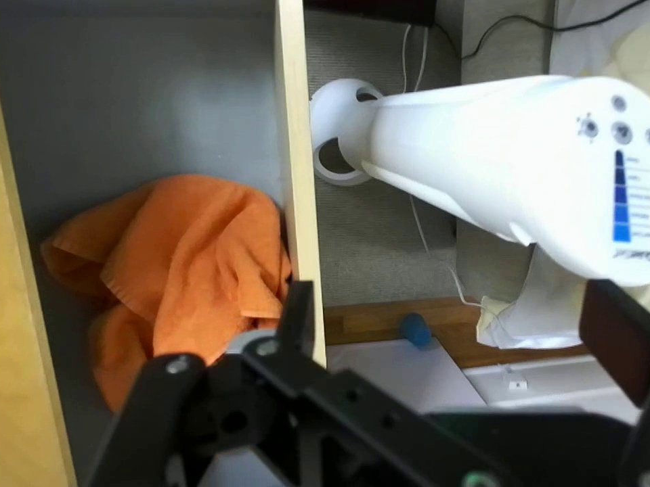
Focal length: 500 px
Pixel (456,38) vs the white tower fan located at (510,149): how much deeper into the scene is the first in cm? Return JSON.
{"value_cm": 84.3}
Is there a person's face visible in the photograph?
No, there is not.
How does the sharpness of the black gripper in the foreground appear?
Somewhat blurred.
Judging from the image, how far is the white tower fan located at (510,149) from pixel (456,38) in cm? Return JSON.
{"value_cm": 96.4}
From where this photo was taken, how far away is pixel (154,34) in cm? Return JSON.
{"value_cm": 68.4}
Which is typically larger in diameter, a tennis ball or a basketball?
A basketball.
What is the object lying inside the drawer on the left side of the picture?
An orange cloth.
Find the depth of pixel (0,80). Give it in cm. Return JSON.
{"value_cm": 67.1}
